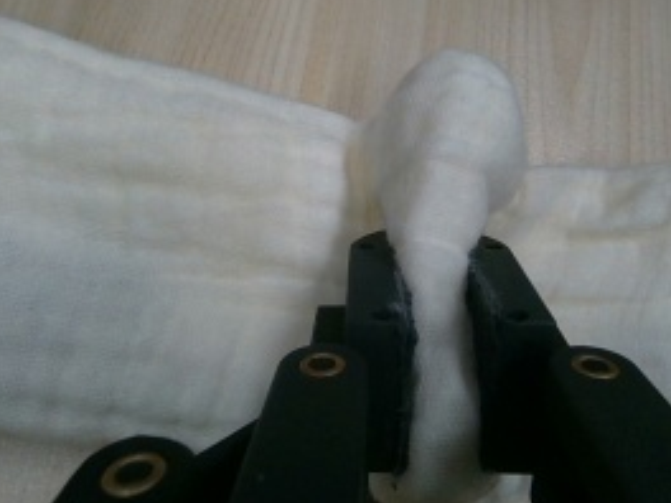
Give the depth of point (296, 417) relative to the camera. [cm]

I'd estimate 6.3 centimetres.

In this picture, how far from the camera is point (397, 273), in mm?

90 millimetres.

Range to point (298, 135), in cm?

12.7 centimetres.

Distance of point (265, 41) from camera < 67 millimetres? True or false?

False

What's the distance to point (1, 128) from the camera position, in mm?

Somewhere near 121 millimetres.

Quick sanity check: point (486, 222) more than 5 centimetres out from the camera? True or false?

True

